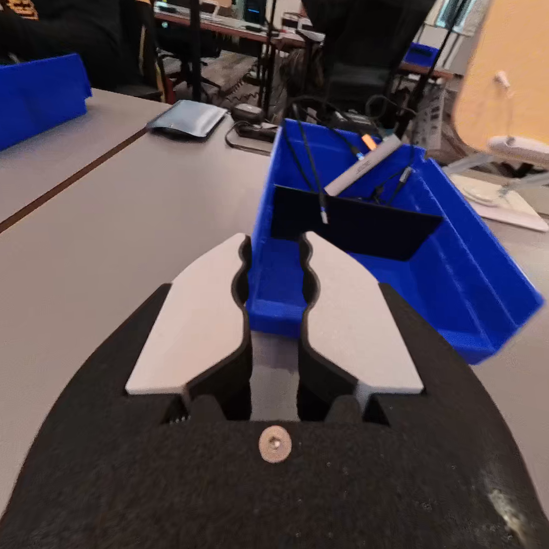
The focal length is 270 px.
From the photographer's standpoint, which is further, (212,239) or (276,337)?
(212,239)

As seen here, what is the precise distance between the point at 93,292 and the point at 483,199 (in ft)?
2.093

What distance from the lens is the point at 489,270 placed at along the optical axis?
0.769ft

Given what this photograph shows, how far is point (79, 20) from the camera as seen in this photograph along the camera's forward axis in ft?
2.239

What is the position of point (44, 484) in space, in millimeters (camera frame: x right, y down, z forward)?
(-40, 36, 51)

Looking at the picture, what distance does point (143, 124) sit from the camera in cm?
52.3

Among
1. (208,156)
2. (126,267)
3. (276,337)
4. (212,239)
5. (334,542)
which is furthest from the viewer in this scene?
(208,156)

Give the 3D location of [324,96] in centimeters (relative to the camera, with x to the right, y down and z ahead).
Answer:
(29.8, -108.5, 155.5)

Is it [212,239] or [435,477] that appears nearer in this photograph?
[435,477]

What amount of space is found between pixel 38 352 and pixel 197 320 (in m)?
0.215

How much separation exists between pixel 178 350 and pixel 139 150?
0.484 meters

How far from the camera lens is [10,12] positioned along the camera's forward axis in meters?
0.656

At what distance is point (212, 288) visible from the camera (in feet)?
0.302

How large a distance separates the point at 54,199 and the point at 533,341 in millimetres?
584

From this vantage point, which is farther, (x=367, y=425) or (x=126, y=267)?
(x=126, y=267)

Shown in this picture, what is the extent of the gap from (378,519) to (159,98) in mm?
1217

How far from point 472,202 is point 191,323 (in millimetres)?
599

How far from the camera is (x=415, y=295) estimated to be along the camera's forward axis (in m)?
0.315

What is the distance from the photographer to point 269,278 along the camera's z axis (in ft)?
0.977

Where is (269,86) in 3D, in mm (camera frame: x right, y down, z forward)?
(-50, -1661, 2257)

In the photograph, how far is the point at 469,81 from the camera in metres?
0.352

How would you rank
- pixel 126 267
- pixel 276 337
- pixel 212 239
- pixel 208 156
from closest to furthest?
pixel 276 337 → pixel 126 267 → pixel 212 239 → pixel 208 156

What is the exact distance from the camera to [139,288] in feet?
0.878
